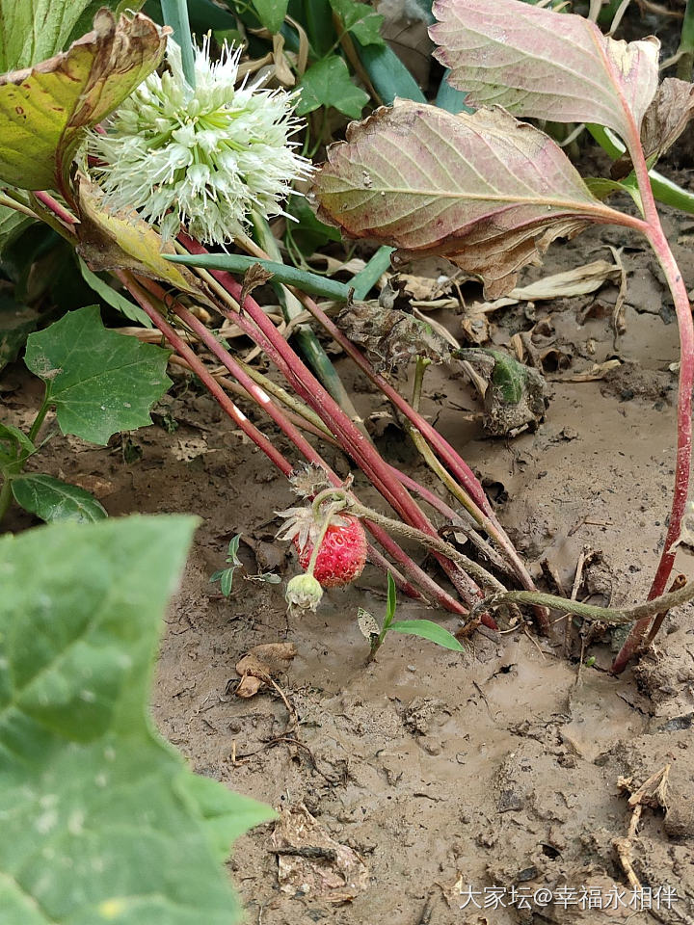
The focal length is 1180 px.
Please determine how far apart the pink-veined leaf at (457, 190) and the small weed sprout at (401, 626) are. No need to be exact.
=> 0.11 metres.
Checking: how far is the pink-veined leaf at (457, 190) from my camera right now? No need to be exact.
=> 0.29 metres.
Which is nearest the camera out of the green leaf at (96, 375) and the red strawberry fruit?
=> The red strawberry fruit.
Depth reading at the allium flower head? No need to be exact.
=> 0.28 metres.
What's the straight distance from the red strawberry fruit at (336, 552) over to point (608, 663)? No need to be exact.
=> 0.08 metres.
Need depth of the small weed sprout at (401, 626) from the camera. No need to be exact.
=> 0.29 metres.
